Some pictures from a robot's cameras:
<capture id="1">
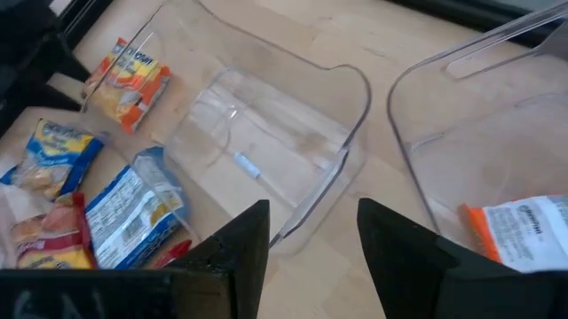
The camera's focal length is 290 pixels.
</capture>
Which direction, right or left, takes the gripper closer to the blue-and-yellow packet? Left.
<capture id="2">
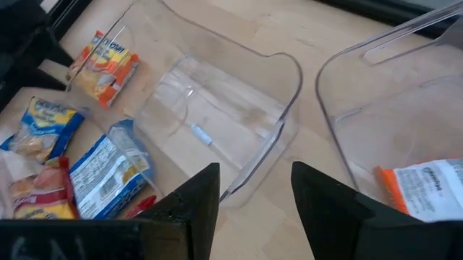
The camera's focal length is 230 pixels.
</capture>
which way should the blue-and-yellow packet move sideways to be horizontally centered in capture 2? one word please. Right.
